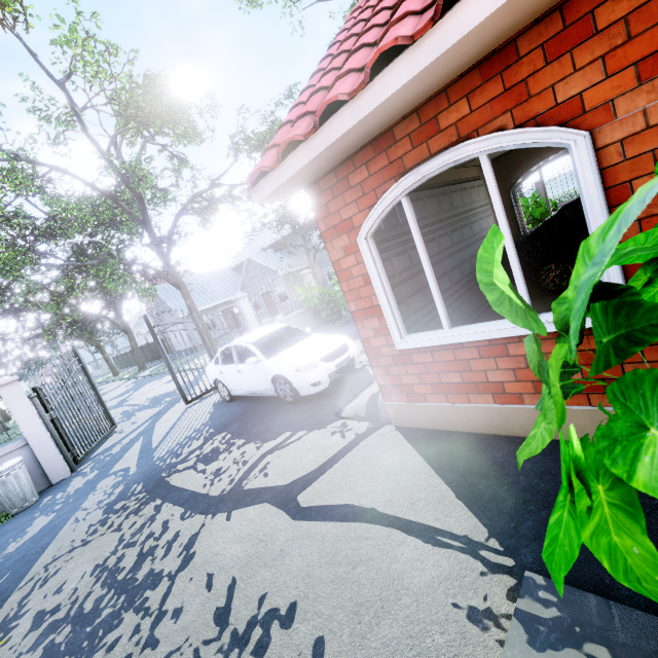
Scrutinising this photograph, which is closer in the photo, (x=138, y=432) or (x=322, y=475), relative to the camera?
(x=322, y=475)

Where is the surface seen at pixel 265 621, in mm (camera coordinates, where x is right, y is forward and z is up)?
(-453, 2357, -2096)

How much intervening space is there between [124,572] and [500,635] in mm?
3655

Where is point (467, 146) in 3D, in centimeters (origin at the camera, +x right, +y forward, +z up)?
(108, 256, 142)

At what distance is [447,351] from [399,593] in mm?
2069

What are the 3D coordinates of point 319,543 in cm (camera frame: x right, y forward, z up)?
(-9, 286, -187)

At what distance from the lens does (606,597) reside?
176 cm

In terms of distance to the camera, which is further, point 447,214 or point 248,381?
point 248,381

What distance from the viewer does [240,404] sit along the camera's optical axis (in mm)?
7926

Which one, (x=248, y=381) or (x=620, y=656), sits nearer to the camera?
(x=620, y=656)

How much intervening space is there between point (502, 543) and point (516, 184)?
758 centimetres

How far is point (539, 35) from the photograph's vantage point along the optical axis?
6.86 feet

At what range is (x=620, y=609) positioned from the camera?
1571 millimetres

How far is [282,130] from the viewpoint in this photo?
364 centimetres

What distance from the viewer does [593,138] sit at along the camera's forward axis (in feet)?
6.91

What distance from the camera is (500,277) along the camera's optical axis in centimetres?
82

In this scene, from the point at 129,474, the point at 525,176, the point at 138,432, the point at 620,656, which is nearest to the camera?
the point at 620,656

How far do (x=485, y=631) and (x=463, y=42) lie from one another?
11.3 feet

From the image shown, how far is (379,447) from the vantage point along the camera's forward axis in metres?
3.92

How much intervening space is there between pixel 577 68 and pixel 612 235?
2.42 metres

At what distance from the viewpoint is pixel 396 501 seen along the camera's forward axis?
9.82 feet

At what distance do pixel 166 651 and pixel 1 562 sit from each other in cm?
434

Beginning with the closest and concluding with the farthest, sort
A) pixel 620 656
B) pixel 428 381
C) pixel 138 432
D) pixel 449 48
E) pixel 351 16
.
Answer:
pixel 620 656 → pixel 449 48 → pixel 428 381 → pixel 351 16 → pixel 138 432
